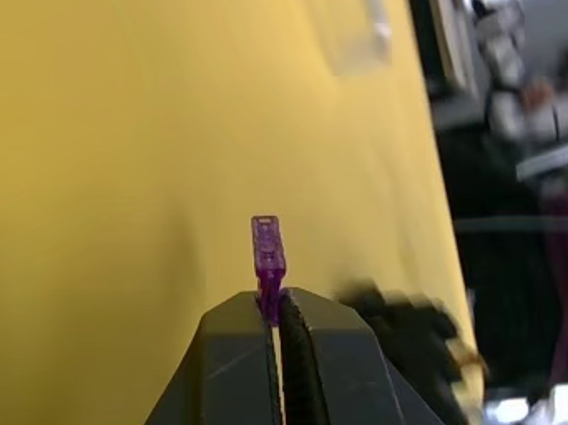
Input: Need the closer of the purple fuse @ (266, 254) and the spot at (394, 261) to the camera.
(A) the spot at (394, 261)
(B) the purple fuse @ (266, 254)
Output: (B) the purple fuse @ (266, 254)
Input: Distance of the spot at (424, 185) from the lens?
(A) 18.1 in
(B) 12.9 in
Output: (A) 18.1 in
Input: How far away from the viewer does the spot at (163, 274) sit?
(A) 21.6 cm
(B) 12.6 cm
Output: (B) 12.6 cm
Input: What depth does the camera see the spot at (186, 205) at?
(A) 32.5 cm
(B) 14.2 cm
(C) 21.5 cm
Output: (B) 14.2 cm
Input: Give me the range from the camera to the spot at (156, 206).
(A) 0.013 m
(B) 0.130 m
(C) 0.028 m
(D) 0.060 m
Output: (B) 0.130 m
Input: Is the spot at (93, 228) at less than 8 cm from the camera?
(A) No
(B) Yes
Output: (A) No
